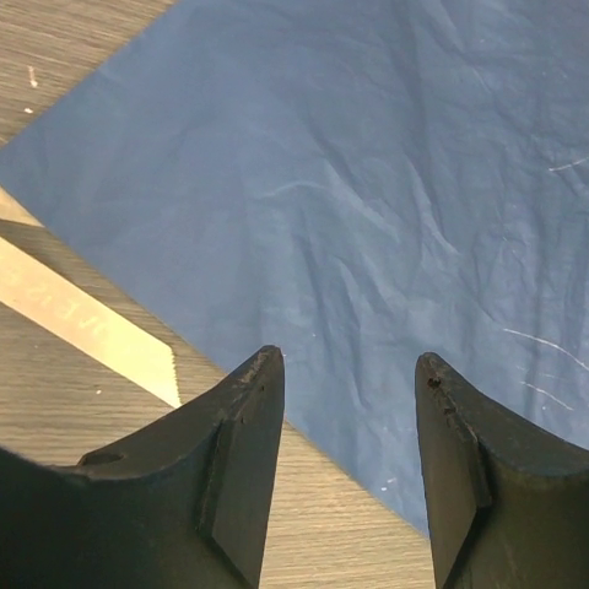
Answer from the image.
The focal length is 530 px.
| measured depth of the blue paper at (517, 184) | 14.9 inches |
| the blue paper lateral displacement from the gripper axis | 4.7 inches to the right |
